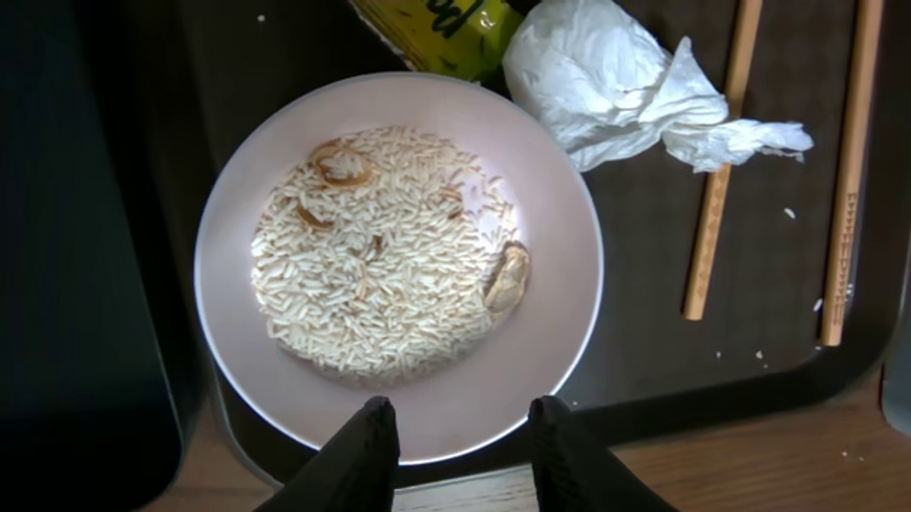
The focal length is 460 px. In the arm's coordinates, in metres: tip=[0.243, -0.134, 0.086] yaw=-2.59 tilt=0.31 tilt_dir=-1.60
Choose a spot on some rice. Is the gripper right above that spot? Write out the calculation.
Rice: pixel (372, 282)
Going straight down, the gripper lands at: (418, 305)
Offset right in the image ≈ -0.017 m
Offset up in the image ≈ 0.010 m
Image right, in the arm's axes = (cos(yaw), sin(yaw)) = (cos(-2.59), sin(-2.59)) = (-0.852, -0.524)
Image up, in the arm's axes = (-sin(yaw), cos(yaw)) = (0.524, -0.852)
Move = offset right × image right + offset up × image up = -0.017 × (-0.852, -0.524) + 0.010 × (0.524, -0.852) = (0.020, 0.000) m
Target = tip + move = (0.243, -0.134) + (0.020, 0.000) = (0.263, -0.134) m
Length of the move = √(0.020² + 0.000²) = 0.02000 m
Lined up (within 0.02 m)? 0.02000 ≥ 0.02, so no
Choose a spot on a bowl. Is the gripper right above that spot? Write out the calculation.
Bowl: pixel (463, 406)
Going straight down, the gripper lands at: (418, 305)
Offset right in the image ≈ 0.015 m
Offset up in the image ≈ -0.035 m
Image right, in the arm's axes = (cos(yaw), sin(yaw)) = (cos(-2.59), sin(-2.59)) = (-0.852, -0.524)
Image up, in the arm's axes = (-sin(yaw), cos(yaw)) = (0.524, -0.852)
Move = offset right × image right + offset up × image up = 0.015 × (-0.852, -0.524) + (-0.035) × (0.524, -0.852) = (-0.031, 0.022) m
Target = tip + move = (0.243, -0.134) + (-0.031, 0.022) = (0.212, -0.112) m
Length of the move = √((-0.031)² + 0.022²) = 0.038 m
Lined up (within 0.02 m)? 0.038 ≥ 0.02, so no
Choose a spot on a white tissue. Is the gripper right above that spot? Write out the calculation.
White tissue: pixel (615, 97)
Going straight down, the gripper lands at: (418, 305)
Offset right in the image ≈ 0.066 m
Offset up in the image ≈ 0.075 m
Image right, in the arm's axes = (cos(yaw), sin(yaw)) = (cos(-2.59), sin(-2.59)) = (-0.852, -0.524)
Image up, in the arm's axes = (-sin(yaw), cos(yaw)) = (0.524, -0.852)
Move = offset right × image right + offset up × image up = 0.066 × (-0.852, -0.524) + 0.075 × (0.524, -0.852) = (-0.017, -0.098) m
Target = tip + move = (0.243, -0.134) + (-0.017, -0.098) = (0.226, -0.232) m
Length of the move = √((-0.017)² + (-0.098)²) = 0.099 m
Lined up (within 0.02 m)? 0.099 ≥ 0.02, so no
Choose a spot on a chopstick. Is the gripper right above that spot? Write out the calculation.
Chopstick: pixel (693, 307)
Going straight down, the gripper lands at: (418, 305)
Offset right in the image ≈ 0.120 m
Offset up in the image ≈ -0.008 m
Image right, in the arm's axes = (cos(yaw), sin(yaw)) = (cos(-2.59), sin(-2.59)) = (-0.852, -0.524)
Image up, in the arm's axes = (-sin(yaw), cos(yaw)) = (0.524, -0.852)
Move = offset right × image right + offset up × image up = 0.120 × (-0.852, -0.524) + (-0.008) × (0.524, -0.852) = (-0.106, -0.056) m
Target = tip + move = (0.243, -0.134) + (-0.106, -0.056) = (0.137, -0.190) m
Length of the move = √((-0.106)² + (-0.056)²) = 0.120 m
Lined up (within 0.02 m)? 0.120 ≥ 0.02, so no
